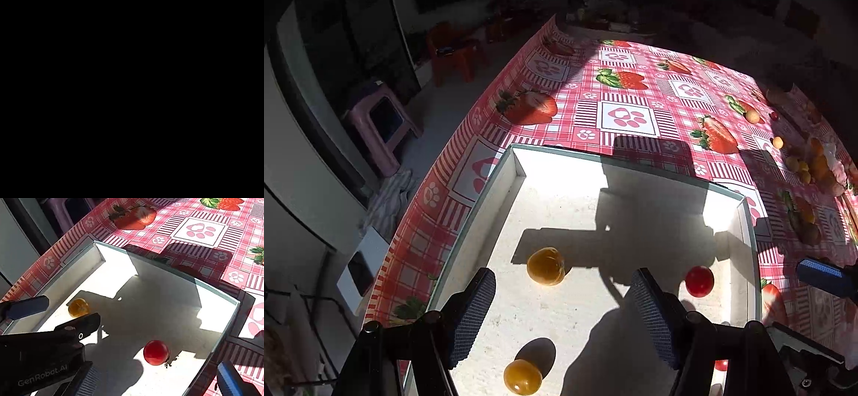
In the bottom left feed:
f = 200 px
<question>To grasp the red tomato @ (156, 352), what opening width is needed? Give it in inches. Leave out the unit.</question>
<answer>0.9</answer>
<question>Give me the range from the camera to the red tomato @ (156, 352). Give it in inches. Leave out the unit.</question>
<answer>6.5</answer>
